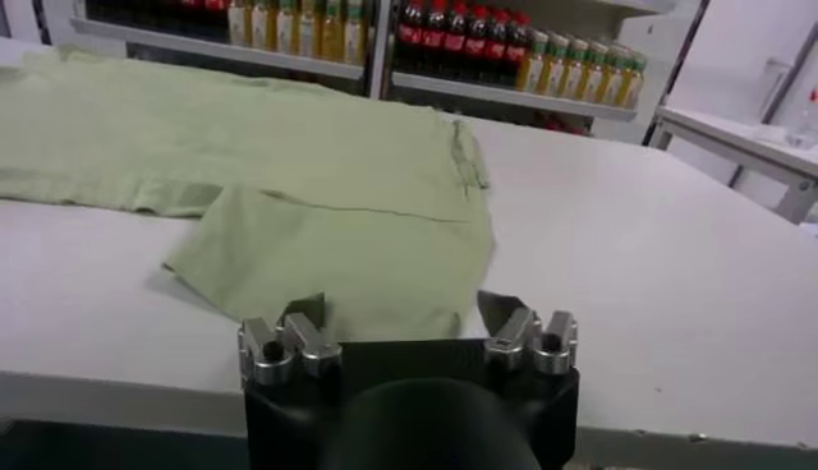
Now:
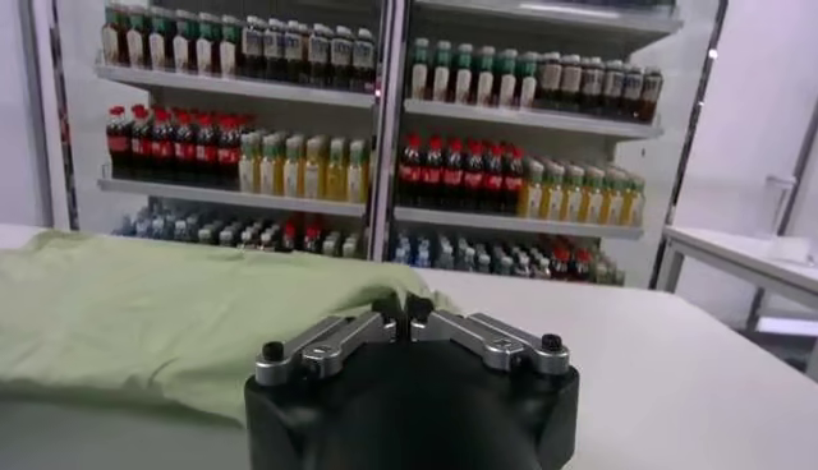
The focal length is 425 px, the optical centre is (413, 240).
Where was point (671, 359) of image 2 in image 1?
[654, 191]
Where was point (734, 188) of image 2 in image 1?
[730, 79]
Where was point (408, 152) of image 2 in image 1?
[409, 12]
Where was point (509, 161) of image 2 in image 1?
[513, 29]
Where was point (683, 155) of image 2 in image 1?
[688, 35]
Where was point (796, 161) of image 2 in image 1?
[799, 53]
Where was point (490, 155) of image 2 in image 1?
[494, 21]
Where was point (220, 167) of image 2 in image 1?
[207, 13]
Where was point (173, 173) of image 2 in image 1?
[155, 17]
